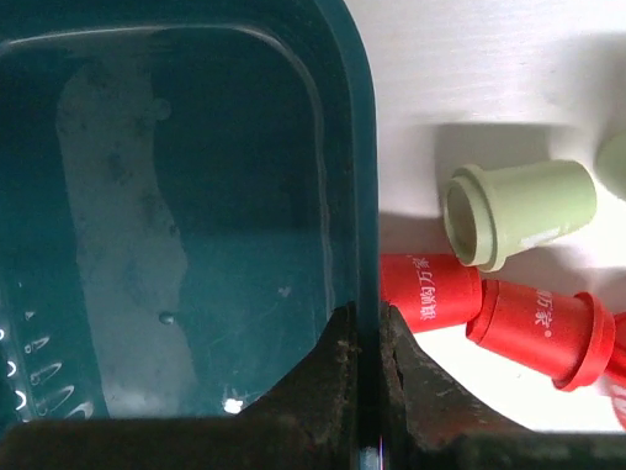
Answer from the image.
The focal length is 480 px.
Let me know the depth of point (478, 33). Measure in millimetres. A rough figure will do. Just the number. 156
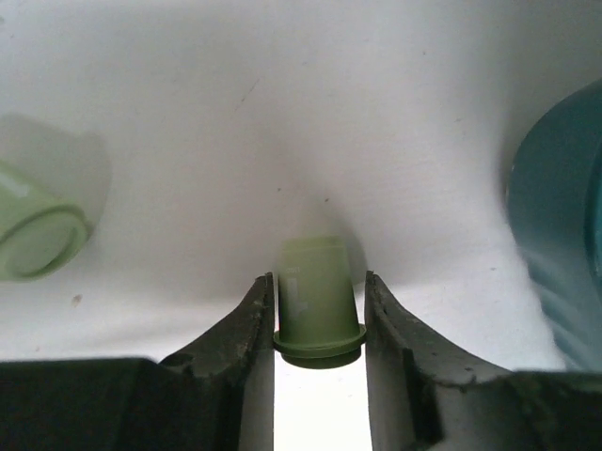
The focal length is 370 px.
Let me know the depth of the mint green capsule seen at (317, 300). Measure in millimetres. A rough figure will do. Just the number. 122
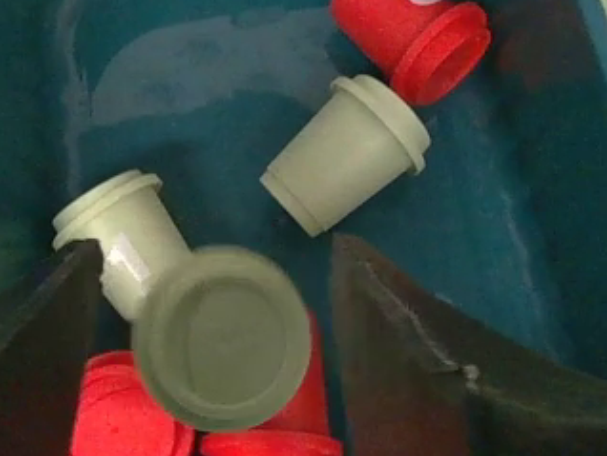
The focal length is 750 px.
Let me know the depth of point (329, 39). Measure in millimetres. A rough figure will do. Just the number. 252
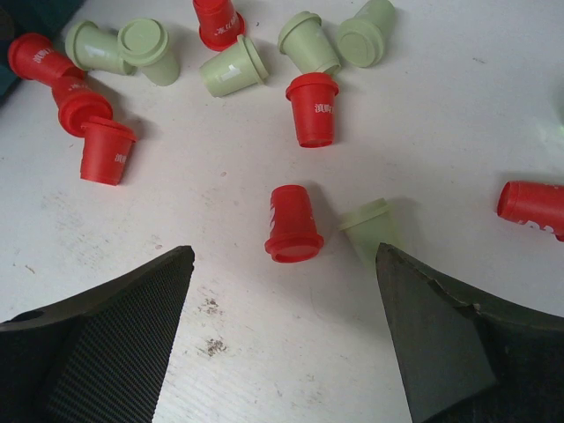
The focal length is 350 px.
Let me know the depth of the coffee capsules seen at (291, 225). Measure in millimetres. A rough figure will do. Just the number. 206
